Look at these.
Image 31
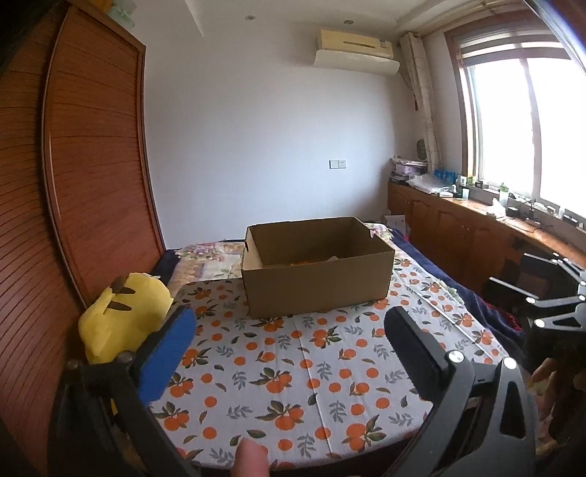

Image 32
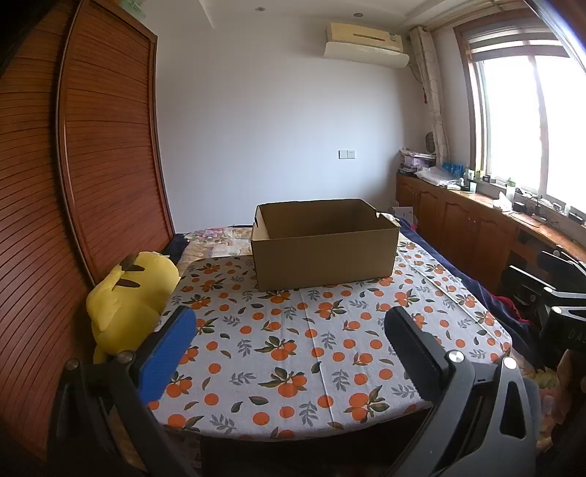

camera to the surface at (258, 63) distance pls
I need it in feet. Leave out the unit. 5.3
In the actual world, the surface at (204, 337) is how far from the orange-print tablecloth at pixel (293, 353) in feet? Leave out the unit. 0.5
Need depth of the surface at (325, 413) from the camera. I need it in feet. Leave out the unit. 0.7
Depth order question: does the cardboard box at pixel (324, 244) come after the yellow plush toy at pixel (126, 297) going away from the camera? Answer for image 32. No
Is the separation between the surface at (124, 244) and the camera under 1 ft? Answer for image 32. No
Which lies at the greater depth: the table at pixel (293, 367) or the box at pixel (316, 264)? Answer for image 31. box
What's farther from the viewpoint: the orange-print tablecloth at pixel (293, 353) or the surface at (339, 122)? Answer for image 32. surface at (339, 122)
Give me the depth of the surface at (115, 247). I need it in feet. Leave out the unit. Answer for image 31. 2.4
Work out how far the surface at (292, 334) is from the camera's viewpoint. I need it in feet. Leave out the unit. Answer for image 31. 1.3
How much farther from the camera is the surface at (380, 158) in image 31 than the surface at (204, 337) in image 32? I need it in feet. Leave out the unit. 5.9
